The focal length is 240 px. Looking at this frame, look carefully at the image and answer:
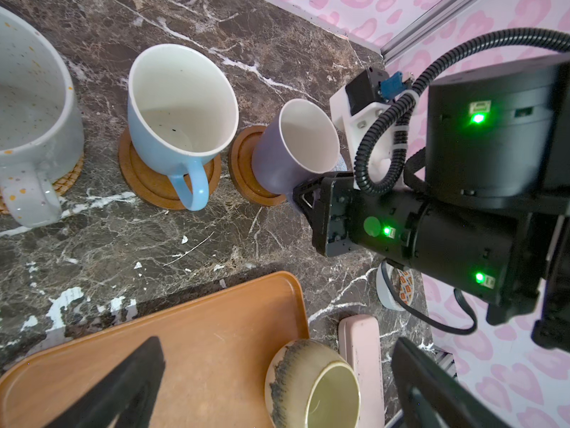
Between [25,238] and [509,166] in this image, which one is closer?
[509,166]

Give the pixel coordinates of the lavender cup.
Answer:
(294,148)

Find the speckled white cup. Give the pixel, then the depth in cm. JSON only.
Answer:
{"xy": [5, 103], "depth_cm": 19.1}

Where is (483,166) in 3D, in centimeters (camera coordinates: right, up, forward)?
(9.6, 2.2, 12.0)

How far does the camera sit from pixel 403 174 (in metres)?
0.190

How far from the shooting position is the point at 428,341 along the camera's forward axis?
54.7cm

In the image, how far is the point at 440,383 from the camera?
2.80 inches

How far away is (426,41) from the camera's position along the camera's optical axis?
579 millimetres

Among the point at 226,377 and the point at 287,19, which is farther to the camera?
the point at 287,19

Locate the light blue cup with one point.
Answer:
(179,111)

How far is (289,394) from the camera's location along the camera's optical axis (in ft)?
0.802

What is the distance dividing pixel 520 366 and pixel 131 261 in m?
0.739

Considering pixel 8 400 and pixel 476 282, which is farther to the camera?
pixel 8 400

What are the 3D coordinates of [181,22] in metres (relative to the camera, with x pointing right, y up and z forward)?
(-0.135, 0.233, 0.306)

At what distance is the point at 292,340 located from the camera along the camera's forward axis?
0.336 m

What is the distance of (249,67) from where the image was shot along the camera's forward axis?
0.358 metres

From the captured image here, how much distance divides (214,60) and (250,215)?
8.11 inches

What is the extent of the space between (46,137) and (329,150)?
10.36 inches

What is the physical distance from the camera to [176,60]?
0.192 meters

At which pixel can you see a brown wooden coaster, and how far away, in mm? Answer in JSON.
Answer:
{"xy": [243, 167], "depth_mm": 321}

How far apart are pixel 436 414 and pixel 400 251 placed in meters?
0.114
